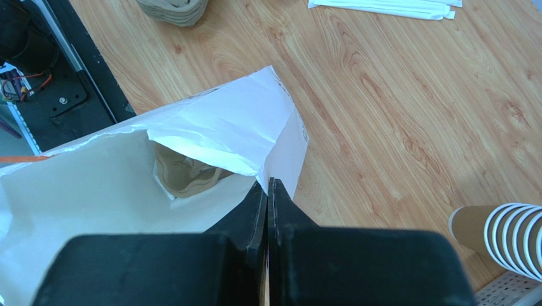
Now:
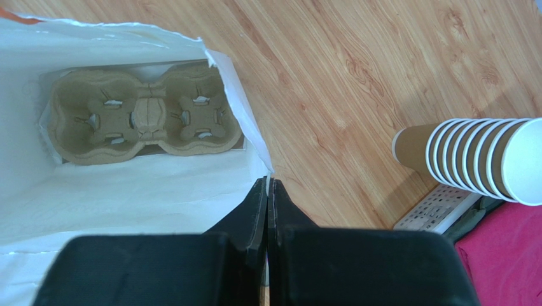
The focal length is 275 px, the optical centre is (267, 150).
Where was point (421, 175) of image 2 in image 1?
[482, 258]
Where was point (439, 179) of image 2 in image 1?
[500, 261]
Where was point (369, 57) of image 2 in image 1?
[425, 137]
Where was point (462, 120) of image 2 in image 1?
[523, 205]
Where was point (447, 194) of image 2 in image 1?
[514, 283]
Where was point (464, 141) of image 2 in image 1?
[524, 226]
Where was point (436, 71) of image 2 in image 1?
[496, 155]
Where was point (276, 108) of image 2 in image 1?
[336, 174]
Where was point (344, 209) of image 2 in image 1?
hidden
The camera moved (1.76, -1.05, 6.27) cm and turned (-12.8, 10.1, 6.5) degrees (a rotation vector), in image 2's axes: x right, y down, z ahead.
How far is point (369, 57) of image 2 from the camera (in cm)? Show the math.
Match in image 1: (425, 137)
Lens distortion: small
Corrected for the turn = (425, 137) rotated by (12.8, -10.1, -6.5) degrees = (365, 63)
Parallax in y = 63 - 57 = 6 px, too small to triangulate
Depth by eye ≈ 42.0 cm
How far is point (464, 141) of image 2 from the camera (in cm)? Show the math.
Match in image 1: (524, 226)
Lens distortion: small
Corrected for the turn = (524, 226) rotated by (12.8, -10.1, -6.5) degrees = (444, 135)
Parallax in x = 444 - 464 = -20 px
Pixels from centre = 444 - 267 = 177 px
Depth = (focal length × move right - pixels from centre × move ahead) / parallax = (275 × 1.76 - 177 × 6.27) / (-20) = (484 - 1109.79) / (-20) = -625.79 / (-20) = 31.3 cm
